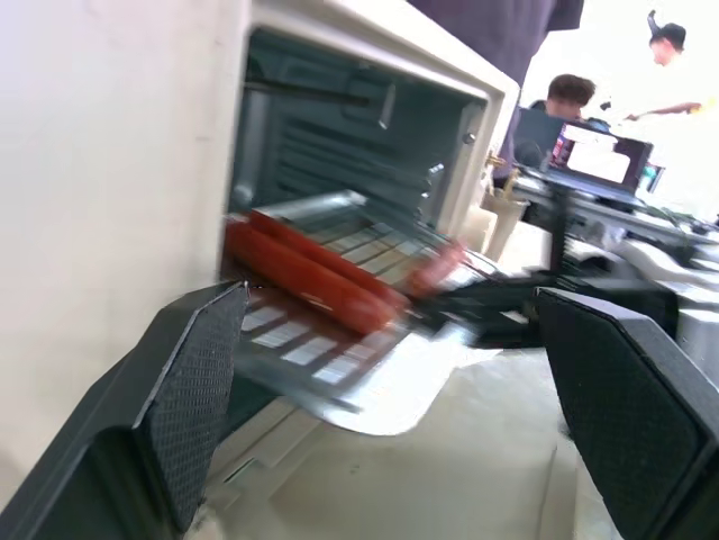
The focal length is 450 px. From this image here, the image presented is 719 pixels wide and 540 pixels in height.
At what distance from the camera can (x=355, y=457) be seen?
0.222 metres

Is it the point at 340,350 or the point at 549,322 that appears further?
the point at 340,350

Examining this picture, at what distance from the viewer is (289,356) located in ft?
0.558

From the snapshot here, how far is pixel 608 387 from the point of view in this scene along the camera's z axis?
0.074m

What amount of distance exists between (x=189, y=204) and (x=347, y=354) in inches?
3.80

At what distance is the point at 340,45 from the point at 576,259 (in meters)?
0.158

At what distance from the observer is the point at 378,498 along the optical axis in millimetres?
204

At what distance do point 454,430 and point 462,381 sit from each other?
5.0 cm

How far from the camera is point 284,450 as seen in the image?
0.214 m

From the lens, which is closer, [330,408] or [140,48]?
[140,48]

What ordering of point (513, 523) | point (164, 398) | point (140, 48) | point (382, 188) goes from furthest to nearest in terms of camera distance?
1. point (382, 188)
2. point (513, 523)
3. point (140, 48)
4. point (164, 398)

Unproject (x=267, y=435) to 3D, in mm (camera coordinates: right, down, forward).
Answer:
(-45, 82, 219)

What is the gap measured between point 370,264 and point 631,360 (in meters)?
0.194

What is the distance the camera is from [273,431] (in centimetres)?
22.3

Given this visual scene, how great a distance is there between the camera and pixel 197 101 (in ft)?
0.338

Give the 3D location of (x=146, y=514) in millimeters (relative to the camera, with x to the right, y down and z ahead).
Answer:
(-30, 35, 63)

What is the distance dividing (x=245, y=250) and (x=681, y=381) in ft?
0.624

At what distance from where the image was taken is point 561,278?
8.41 inches

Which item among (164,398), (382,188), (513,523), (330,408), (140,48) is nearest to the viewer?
(164,398)

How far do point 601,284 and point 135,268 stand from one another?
0.182 meters

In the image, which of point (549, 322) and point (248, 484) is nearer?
point (549, 322)

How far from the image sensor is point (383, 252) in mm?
284

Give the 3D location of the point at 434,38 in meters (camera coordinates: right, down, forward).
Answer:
(0.031, -0.097, 0.183)
